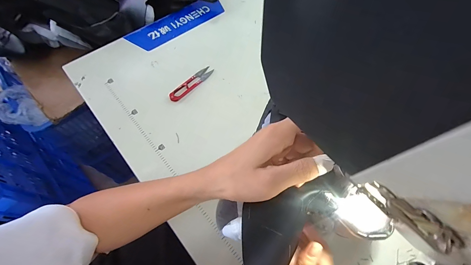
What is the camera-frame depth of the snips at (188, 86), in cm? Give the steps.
Opposite edges: (171, 100), (212, 69)
Physical span across the view ≈ 11.4 cm
Span in the image = sqrt((212 - 171)^2 + (100 - 69)^2) = 51 px
Focal length ≈ 240 px
Distance from the camera = focal length * physical span / span in the image = 240 * 11.4 / 51 = 53.6 cm
